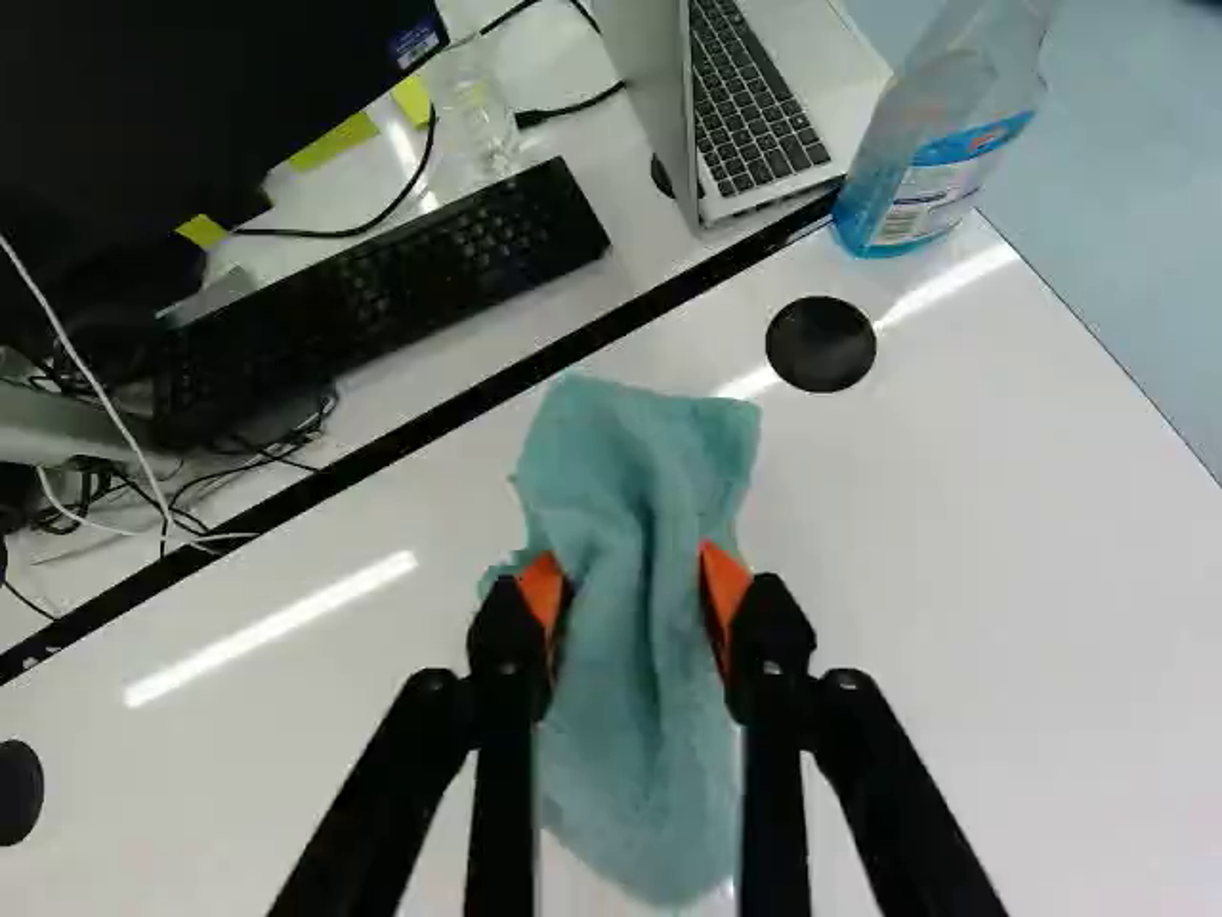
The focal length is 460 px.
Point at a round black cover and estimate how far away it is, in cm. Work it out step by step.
Pixel: (821, 344)
Edge pixels: (764, 344), (875, 344)
Apparent size = 875 - 764 = 111 px
Actual size ≈ 9.0 cm
Depth = focal length × actual size / apparent size = 460 × 9.0 / 111 = 37.3 cm
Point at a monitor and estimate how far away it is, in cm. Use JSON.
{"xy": [174, 115], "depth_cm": 26.6}
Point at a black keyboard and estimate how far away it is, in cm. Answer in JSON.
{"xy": [384, 287], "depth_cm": 41.5}
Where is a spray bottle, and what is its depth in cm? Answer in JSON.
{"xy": [936, 182], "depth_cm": 31.3}
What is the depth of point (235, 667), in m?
0.378
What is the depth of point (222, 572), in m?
0.400
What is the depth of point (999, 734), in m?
0.303
